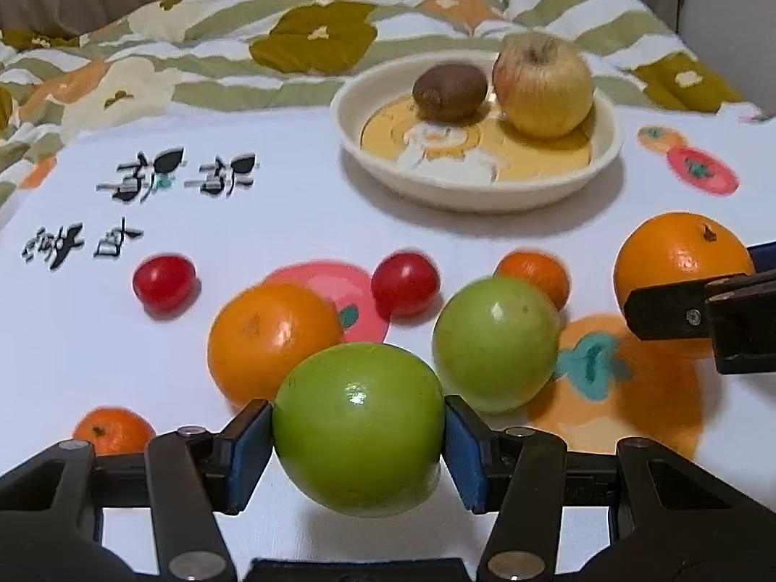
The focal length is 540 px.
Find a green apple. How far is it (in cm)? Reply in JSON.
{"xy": [358, 414], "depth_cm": 13.0}
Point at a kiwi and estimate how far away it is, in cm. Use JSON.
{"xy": [451, 90], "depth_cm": 35.9}
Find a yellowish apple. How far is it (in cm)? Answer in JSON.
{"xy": [543, 84], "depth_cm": 31.7}
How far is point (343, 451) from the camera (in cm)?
12.8
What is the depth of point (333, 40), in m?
0.926
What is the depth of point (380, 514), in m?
0.136
